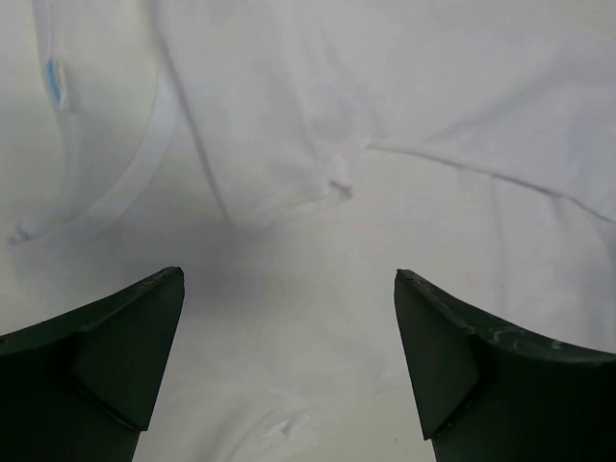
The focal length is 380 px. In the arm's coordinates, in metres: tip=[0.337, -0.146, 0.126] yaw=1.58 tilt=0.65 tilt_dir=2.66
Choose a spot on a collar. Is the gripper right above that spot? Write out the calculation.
Collar: pixel (136, 184)
Going straight down, the gripper lands at: (236, 209)
Error right in the image: about -0.059 m
Error up in the image: about 0.021 m
Image right, in the arm's axes = (cos(yaw), sin(yaw)) = (cos(1.58), sin(1.58)) = (-0.009, 1.000)
Image up, in the arm's axes = (-sin(yaw), cos(yaw)) = (-1.000, -0.009)
Move = error right * image right + error up * image up = -0.059 * (-0.009, 1.000) + 0.021 * (-1.000, -0.009) = (-0.020, -0.059) m
New position = tip + move = (0.337, -0.146) + (-0.020, -0.059) = (0.317, -0.205) m
Distance to move = sqrt((-0.020)^2 + (-0.059)^2) = 0.062 m
Lined up (within 0.02 m)? 0.062 >= 0.02, so no
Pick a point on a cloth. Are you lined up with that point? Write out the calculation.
Cloth: pixel (414, 96)
Going straight down, the gripper lands at: (236, 209)
Error right in the image: about 0.126 m
Error up in the image: about 0.071 m
Image right, in the arm's axes = (cos(yaw), sin(yaw)) = (cos(1.58), sin(1.58)) = (-0.009, 1.000)
Image up, in the arm's axes = (-sin(yaw), cos(yaw)) = (-1.000, -0.009)
Move = error right * image right + error up * image up = 0.126 * (-0.009, 1.000) + 0.071 * (-1.000, -0.009) = (-0.072, 0.125) m
New position = tip + move = (0.337, -0.146) + (-0.072, 0.125) = (0.265, -0.021) m
Distance to move = sqrt((-0.072)^2 + 0.125^2) = 0.144 m
Lined up (within 0.02 m)? 0.144 >= 0.02, so no
